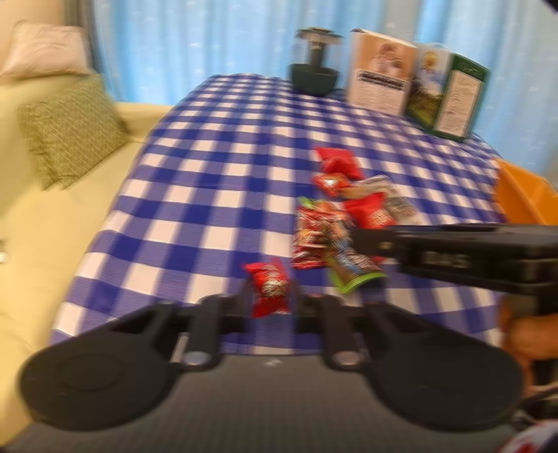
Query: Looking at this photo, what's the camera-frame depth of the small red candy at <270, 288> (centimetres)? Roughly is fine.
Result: approx. 14 cm
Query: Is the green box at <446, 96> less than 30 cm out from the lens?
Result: no
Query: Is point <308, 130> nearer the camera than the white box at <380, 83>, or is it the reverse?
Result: point <308, 130>
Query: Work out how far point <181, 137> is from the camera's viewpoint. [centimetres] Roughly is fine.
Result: approx. 36 cm
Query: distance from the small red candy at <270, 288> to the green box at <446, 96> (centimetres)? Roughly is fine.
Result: approx. 56 cm
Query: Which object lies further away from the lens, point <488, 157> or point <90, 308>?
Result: point <488, 157>
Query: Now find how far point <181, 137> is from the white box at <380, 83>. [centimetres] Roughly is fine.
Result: approx. 45 cm
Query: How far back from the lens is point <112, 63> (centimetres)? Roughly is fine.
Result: approx. 92 cm
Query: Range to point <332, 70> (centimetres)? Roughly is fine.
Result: approx. 54 cm
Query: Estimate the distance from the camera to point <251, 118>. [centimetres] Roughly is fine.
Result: approx. 42 cm
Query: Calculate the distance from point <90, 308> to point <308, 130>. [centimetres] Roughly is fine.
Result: approx. 38 cm
